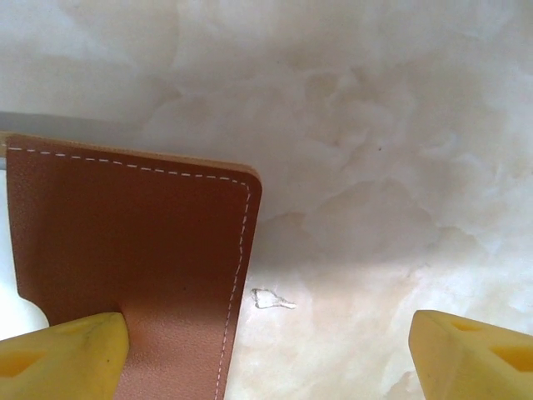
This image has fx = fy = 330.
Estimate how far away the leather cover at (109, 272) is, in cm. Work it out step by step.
Actual span ≈ 5.9 cm
Endpoints: (15, 259), (242, 291)
Span in the image = √((242 − 15)² + (291 − 259)²) = 229 px
Distance = focal length × actual span / span in the image = 330 × 5.9 / 229 = 8.5 cm
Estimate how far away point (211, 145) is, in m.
0.088
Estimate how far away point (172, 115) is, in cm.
8.3
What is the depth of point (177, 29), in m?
0.078
